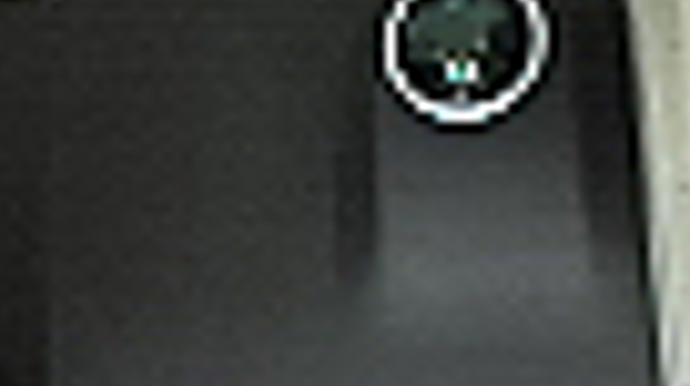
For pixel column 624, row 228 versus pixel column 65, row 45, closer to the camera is pixel column 624, row 228.
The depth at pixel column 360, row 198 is thirty-four centimetres.
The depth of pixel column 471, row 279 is thirty-three centimetres.
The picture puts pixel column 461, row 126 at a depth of thirty-three centimetres.
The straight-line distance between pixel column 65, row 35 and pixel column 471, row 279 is nineteen centimetres.
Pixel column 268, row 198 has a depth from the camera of thirty-four centimetres.
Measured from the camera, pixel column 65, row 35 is thirty-seven centimetres away.
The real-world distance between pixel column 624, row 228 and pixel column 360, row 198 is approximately nine centimetres.
